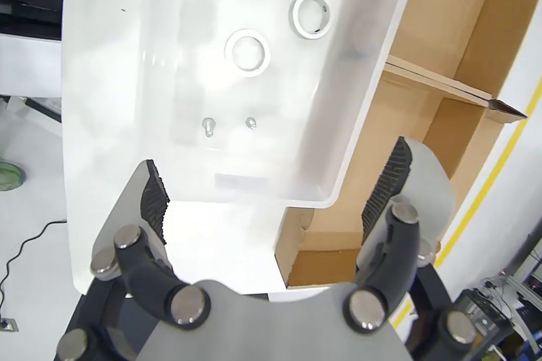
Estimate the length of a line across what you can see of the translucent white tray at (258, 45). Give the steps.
Physical size ≈ 23.9 cm
Edge pixels: (141, 39), (387, 52)
Size in the image = √((387 − 141)² + (52 − 39)²) = 246 px
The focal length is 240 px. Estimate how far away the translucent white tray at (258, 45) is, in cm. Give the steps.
Depth = focal length × physical size / size in the image = 240 × 23.9 / 246 = 23.3 cm
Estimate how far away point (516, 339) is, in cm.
196.1
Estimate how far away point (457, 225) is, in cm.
172.9
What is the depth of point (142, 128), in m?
0.268
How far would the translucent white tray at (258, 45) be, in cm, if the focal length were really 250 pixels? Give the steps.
Depth = focal length × physical size / size in the image = 250 × 23.9 / 246 = 24.3 cm
